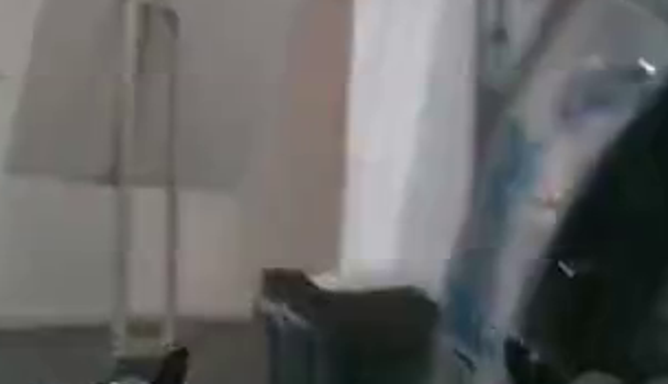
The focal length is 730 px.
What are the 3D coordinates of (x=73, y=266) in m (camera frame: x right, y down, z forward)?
(-1.209, 0.345, 3.347)

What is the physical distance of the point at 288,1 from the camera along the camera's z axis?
1.68 m

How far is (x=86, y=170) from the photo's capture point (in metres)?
1.45

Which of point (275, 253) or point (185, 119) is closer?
point (185, 119)

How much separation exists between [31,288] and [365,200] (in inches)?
74.38

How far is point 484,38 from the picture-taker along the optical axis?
1.440 ft

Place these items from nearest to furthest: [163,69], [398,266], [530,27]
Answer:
1. [530,27]
2. [163,69]
3. [398,266]

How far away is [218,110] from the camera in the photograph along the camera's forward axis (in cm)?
162.7

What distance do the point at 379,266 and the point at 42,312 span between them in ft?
6.36

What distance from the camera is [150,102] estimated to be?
1504 mm

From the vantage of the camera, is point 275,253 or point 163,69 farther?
point 275,253

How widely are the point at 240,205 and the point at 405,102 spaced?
1.59m

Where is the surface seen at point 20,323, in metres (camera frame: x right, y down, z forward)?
(-1.412, 0.593, 3.242)

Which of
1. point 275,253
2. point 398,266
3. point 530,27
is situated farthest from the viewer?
point 275,253

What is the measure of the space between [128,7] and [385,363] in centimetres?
88.9

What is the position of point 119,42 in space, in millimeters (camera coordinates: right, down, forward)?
(-424, -295, 1424)

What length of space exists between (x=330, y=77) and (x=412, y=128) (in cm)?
170.0

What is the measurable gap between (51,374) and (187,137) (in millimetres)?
1387

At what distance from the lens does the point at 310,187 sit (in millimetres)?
3561

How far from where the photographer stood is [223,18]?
1570 mm

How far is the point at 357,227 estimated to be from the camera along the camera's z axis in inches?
85.81

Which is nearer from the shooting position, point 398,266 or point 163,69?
point 163,69

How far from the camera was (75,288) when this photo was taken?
3.35m
